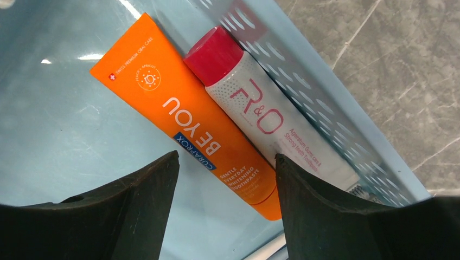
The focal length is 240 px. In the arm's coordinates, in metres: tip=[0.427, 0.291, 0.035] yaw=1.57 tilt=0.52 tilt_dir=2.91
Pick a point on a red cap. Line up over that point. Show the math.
Red cap: pixel (213, 57)
Where the gripper would land: (225, 158)
Offset right in the picture ≈ -0.006 m
Offset up in the picture ≈ 0.062 m
Picture right, in the arm's axes = (cos(yaw), sin(yaw)) = (cos(1.57), sin(1.57)) = (0.001, 1.000)
Picture up, in the arm's axes = (-sin(yaw), cos(yaw)) = (-1.000, 0.001)
Move = offset right × picture right + offset up × picture up = -0.006 × (0.001, 1.000) + 0.062 × (-1.000, 0.001) = (-0.062, -0.006) m
Target = tip + move = (0.427, 0.291) + (-0.062, -0.006) = (0.365, 0.285) m
Length of the move = √((-0.062)² + (-0.006)²) = 0.062 m
Already lined up (within 0.02 m)? 0.062 ≥ 0.02, so no
